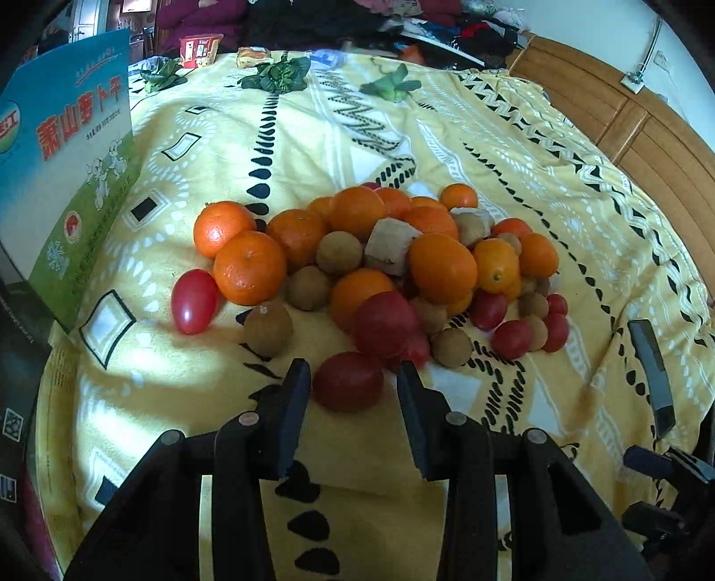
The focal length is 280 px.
Question: what depth is the spot at <289, 441> at
Answer in cm. A rough figure will do. Spell it out.
Answer: eight centimetres

Question: Quick one: depth of the yellow bedspread @ <513, 148>? Answer in cm. A rough figure will do. Spell it out.
Answer: forty-four centimetres

Question: The spot at <401, 104> vs the red tomato @ <347, 386>: how much deeper into the scene is the first? Answer in cm. A rough figure will do. Spell it out.
Answer: thirty-one centimetres

Question: Where along the depth axis is the spot at <518, 338>, counting from the camera? Answer in cm. A rough figure will do. Spell it out.
Answer: fifteen centimetres

Question: Depth reading at the spot at <376, 149>? Answer in cm. A rough figure will do. Spell it out.
Answer: twenty-five centimetres

Question: what depth is the spot at <270, 101> at
Answer in cm. A rough figure will do. Spell it out.
Answer: twenty-nine centimetres

